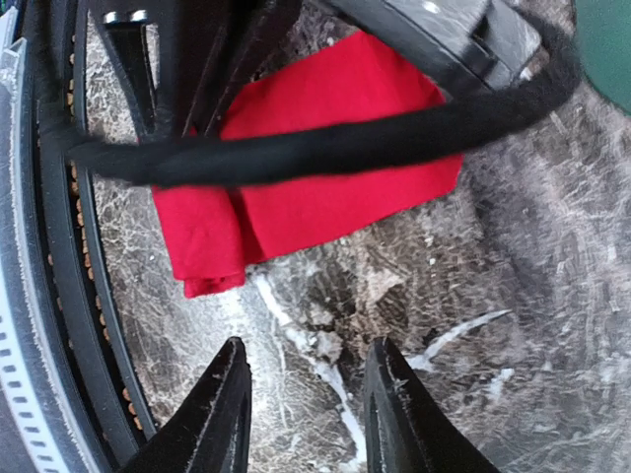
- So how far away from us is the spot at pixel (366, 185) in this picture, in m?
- 0.13 meters
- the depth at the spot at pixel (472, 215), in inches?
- 5 inches
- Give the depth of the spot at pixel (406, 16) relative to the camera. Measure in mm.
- 51 millimeters
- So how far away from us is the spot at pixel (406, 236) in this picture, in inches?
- 5 inches
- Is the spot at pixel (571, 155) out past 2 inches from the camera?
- yes
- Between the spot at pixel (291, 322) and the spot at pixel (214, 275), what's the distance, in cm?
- 4 centimeters
